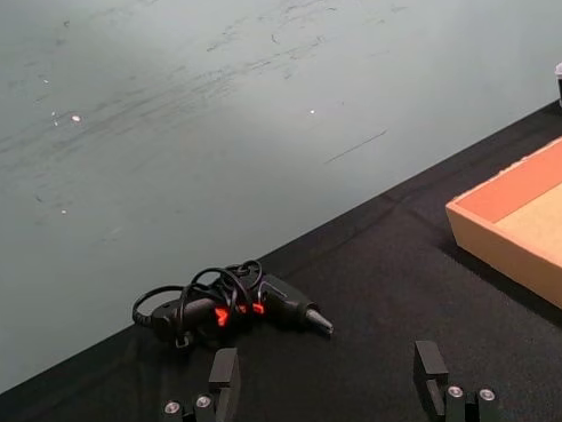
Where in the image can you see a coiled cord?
(227, 303)

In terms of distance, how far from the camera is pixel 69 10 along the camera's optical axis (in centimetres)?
58.6

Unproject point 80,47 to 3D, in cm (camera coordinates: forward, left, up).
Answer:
(60.4, 26.8, 21.9)

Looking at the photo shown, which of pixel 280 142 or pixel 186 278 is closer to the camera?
pixel 280 142

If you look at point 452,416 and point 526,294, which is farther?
point 526,294

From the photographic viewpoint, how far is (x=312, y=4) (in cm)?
65.2

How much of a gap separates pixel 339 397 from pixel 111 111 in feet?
1.701

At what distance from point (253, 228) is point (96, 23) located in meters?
0.378

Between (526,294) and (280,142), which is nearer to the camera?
(526,294)

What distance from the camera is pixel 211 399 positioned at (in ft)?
0.479

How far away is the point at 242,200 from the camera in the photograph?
0.735 m

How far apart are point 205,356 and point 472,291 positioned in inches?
8.32

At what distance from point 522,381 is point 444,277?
103 millimetres

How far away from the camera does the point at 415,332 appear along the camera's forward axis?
30.3cm

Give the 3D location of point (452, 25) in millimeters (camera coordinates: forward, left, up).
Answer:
(714, -286, 308)

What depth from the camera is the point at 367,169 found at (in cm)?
77.1

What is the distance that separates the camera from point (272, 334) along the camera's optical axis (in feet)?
1.176

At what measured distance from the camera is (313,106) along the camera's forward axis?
2.322ft
